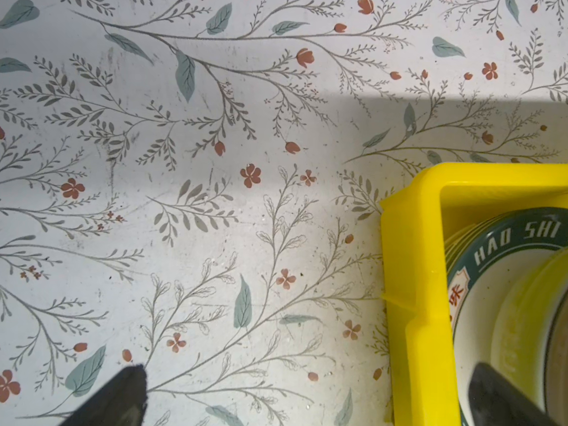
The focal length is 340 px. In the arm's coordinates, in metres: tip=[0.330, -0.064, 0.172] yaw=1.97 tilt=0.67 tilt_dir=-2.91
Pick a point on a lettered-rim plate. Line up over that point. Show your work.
Lettered-rim plate: pixel (523, 235)
Going straight down, the gripper lands at: (272, 309)
Gap right in the image ≈ 0.177 m
Gap up in the image ≈ 0.049 m
Image right, in the arm's axes = (cos(yaw), sin(yaw)) = (cos(1.97), sin(1.97)) = (-0.389, 0.921)
Image up, in the arm's axes = (-sin(yaw), cos(yaw)) = (-0.921, -0.389)
Move = gap right × image right + gap up × image up = 0.177 × (-0.389, 0.921) + 0.049 × (-0.921, -0.389) = (-0.114, 0.144) m
New position = tip + move = (0.330, -0.064) + (-0.114, 0.144) = (0.216, 0.080) m
Length of the move = √((-0.114)² + 0.144²) = 0.184 m
Lined up before moving (within 0.02 m)? 0.184 ≥ 0.02, so no
